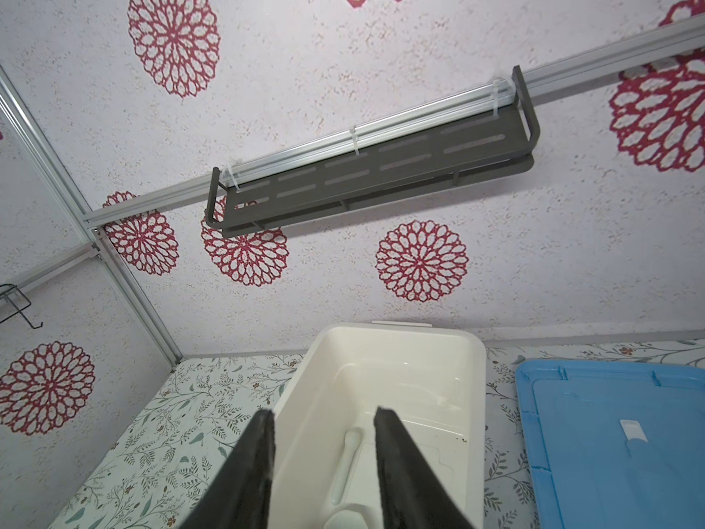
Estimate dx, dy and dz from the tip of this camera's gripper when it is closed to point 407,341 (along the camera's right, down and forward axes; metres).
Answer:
(0.085, 0.053, 0.336)

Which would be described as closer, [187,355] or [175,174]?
[175,174]

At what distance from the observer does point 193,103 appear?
500mm

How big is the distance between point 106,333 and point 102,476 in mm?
298

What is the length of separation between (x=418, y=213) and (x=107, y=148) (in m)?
0.650

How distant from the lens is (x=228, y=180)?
0.526 meters

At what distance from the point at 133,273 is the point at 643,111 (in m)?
1.035

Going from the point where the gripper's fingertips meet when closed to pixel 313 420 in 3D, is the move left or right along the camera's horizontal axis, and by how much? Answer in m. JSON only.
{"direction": "left", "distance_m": 0.048}

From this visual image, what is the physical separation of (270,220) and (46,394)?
0.607 m

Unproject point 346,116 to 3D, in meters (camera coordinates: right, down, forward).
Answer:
(-0.011, -0.225, 0.475)

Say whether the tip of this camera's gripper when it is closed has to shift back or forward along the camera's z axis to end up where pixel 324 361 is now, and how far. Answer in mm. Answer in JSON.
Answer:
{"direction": "forward", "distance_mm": 366}

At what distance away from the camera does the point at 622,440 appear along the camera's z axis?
1.383 ft

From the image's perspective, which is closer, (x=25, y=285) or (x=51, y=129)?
(x=25, y=285)

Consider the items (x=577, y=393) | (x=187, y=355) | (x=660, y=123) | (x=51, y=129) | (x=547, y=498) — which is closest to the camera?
(x=547, y=498)

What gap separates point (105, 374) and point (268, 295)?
1.474ft

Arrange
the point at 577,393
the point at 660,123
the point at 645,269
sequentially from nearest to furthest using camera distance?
the point at 660,123 < the point at 577,393 < the point at 645,269

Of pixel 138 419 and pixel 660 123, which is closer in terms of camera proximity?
pixel 660 123

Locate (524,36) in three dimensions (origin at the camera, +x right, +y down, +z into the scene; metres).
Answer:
(0.219, -0.275, 0.396)

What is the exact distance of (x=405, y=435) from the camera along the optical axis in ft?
0.269

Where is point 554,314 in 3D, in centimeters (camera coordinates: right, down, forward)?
(37.3, 8.5, 59.1)

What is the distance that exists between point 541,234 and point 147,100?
2.406 ft

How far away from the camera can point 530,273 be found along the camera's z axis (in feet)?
1.834

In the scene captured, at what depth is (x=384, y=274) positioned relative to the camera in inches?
24.19

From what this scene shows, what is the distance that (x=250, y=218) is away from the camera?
0.461 meters

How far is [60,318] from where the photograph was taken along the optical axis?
602 mm

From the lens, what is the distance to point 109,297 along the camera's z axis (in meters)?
0.706

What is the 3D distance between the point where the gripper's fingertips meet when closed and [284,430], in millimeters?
320
